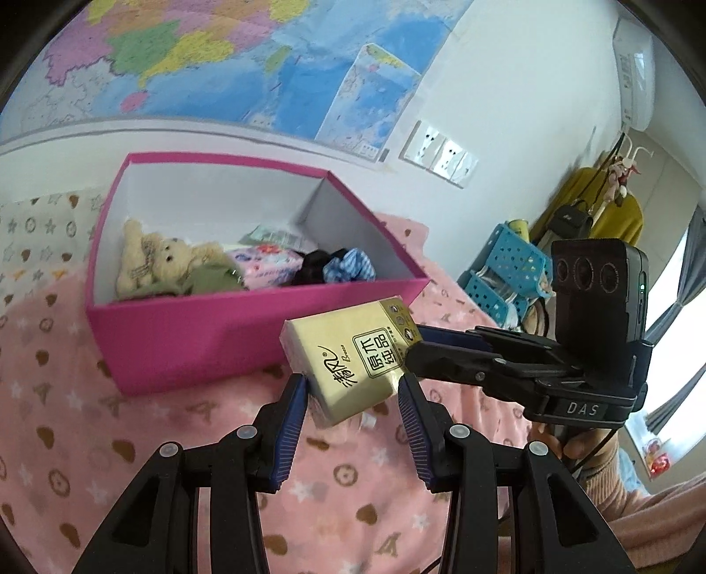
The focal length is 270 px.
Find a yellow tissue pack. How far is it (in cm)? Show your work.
Location: (351, 351)
Edge pixels: (337, 310), (378, 403)
Apparent size = sqrt((378 - 337)**2 + (403 - 310)**2) = 102 px
Actual size ~ 4.9 cm
Depth = focal length * actual size / apparent size = 270 * 4.9 / 102 = 13.0 cm
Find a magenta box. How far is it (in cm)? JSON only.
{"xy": [167, 343], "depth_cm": 13.9}
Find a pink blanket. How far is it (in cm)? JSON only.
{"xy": [354, 509], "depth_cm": 17.4}
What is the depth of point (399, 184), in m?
0.50
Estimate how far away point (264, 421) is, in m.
0.09
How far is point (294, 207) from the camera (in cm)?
39.6
